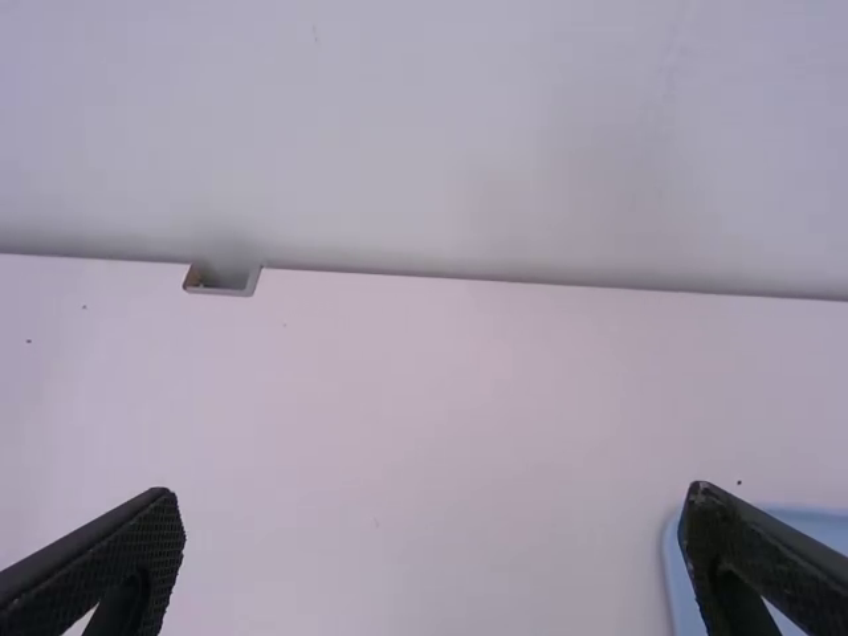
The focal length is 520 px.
The blue tray located at x=826, y=526: how far above or below the gripper axis, as the wrist camera sees it? In cm, please.

Down 19.3 centimeters

Tell me whether the blue tray located at x=826, y=526 is left or right of the end effector.

Right

fingertips to the blue tray located at x=826, y=526, forward component along the tool axis only? In cm, please.

17.6 centimeters

